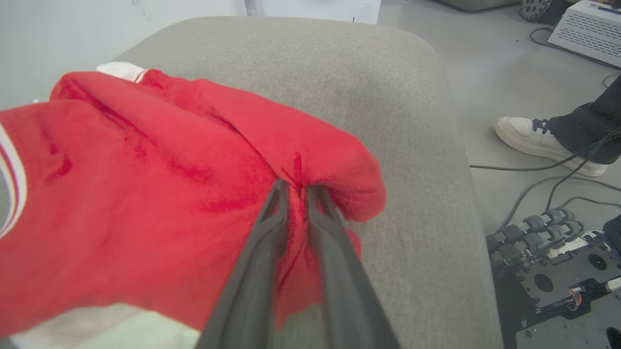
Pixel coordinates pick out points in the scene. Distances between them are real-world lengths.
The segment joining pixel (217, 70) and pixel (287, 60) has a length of 0.085 m.
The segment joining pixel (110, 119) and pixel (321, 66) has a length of 0.224 m.
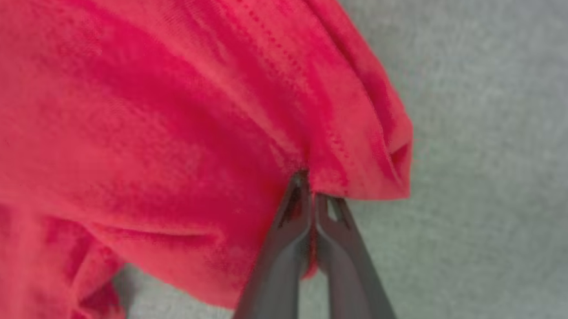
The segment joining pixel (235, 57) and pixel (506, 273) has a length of 0.123 m.
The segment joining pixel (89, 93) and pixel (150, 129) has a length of 0.021 m.
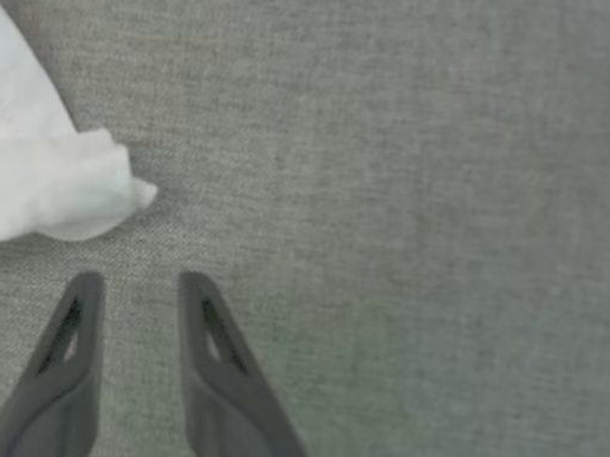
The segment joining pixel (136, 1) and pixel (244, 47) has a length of 0.029 m.
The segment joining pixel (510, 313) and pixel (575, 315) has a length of 0.014 m.
